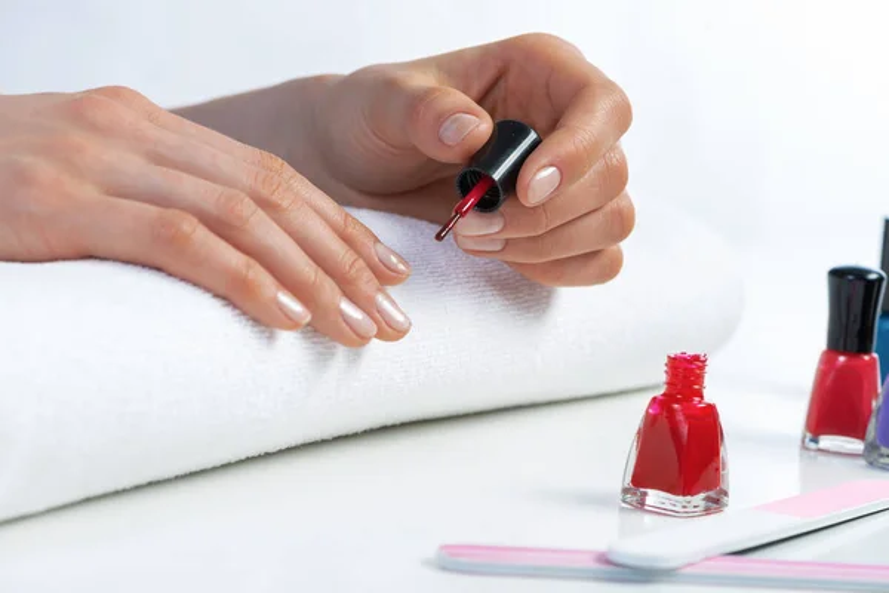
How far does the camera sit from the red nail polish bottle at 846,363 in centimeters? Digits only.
73.9
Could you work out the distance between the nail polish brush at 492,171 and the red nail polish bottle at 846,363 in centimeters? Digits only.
15.5
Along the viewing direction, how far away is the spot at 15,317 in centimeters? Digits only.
60.6
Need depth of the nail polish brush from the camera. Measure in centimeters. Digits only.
67.5
